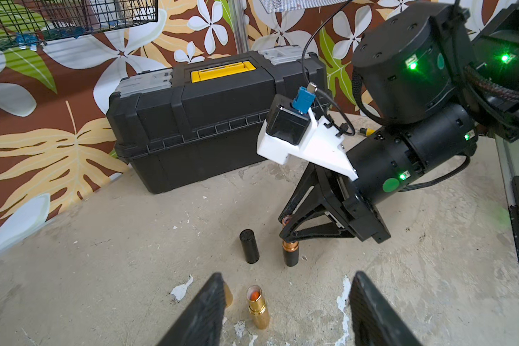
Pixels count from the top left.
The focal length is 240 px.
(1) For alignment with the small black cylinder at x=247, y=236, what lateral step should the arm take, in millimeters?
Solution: 58 mm to the left, more or less.
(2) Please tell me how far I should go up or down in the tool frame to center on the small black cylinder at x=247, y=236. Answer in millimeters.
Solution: Move 150 mm down.
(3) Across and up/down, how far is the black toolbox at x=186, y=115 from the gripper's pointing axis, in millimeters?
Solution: Go 180 mm to the left and 44 mm down.
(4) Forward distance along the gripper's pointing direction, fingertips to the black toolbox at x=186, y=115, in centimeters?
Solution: Roughly 32.8 cm ahead of the tips.
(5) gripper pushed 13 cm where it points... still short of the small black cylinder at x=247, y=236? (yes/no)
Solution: yes
